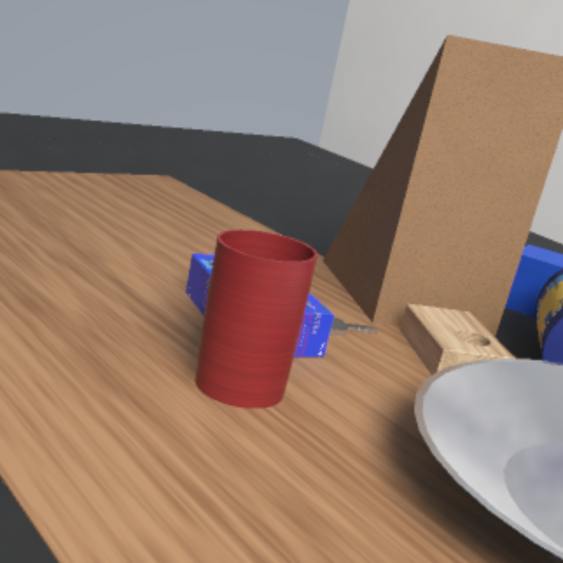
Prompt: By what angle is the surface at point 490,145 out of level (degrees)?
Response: Around 90°

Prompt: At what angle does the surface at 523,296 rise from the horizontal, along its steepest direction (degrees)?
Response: Around 90°

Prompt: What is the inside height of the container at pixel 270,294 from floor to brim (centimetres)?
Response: Around 5.9 centimetres

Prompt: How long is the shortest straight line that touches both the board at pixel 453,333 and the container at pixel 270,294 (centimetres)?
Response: Around 8.4 centimetres

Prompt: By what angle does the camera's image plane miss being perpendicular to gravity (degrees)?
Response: Around 72°

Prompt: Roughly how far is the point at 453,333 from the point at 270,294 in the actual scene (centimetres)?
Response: Around 13.9 centimetres

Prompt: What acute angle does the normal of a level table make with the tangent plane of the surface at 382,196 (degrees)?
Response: Around 0°

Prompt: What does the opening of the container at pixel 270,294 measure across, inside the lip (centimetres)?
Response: Around 3.8 centimetres

